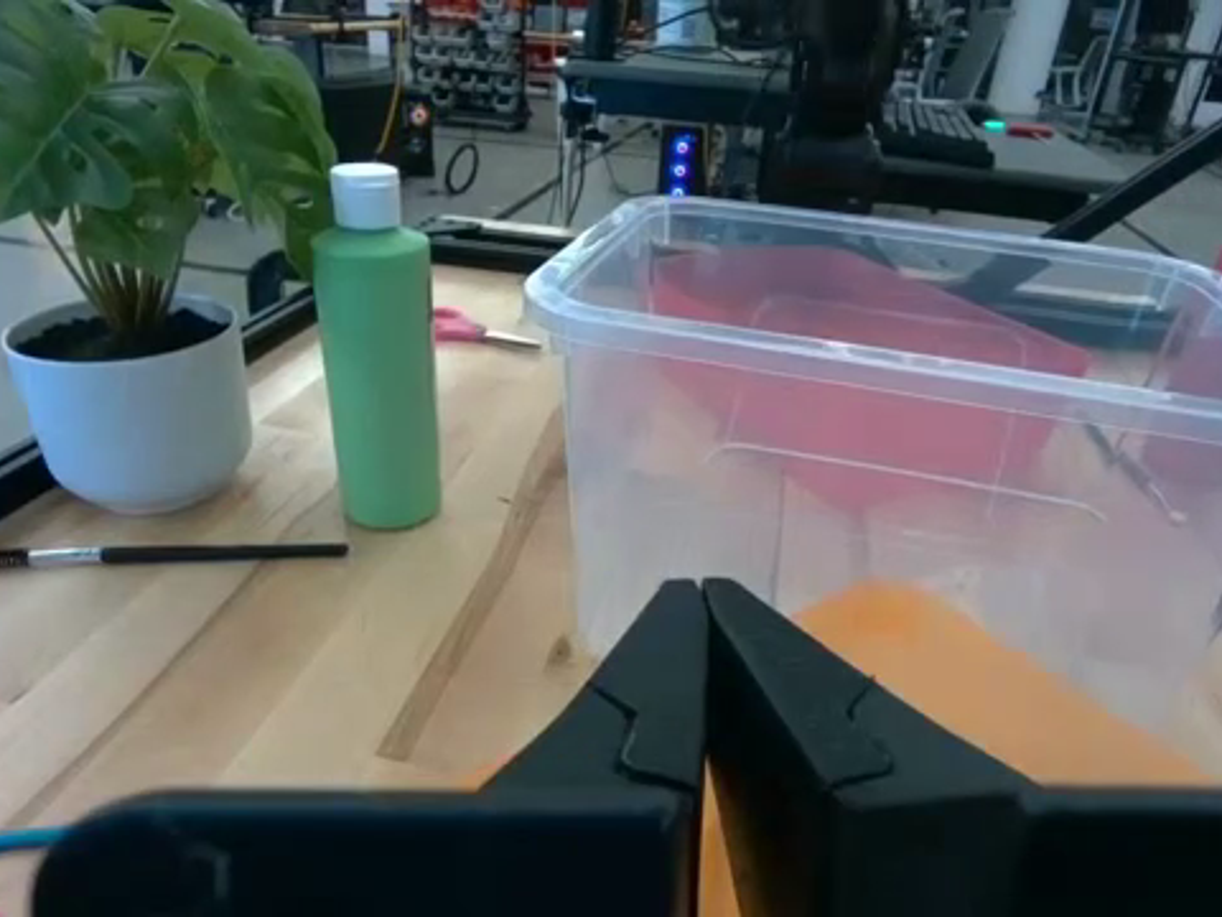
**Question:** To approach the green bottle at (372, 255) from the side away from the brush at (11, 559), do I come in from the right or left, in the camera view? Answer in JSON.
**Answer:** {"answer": "right"}

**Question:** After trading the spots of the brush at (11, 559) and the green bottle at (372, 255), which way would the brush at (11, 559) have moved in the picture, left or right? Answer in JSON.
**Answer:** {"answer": "right"}

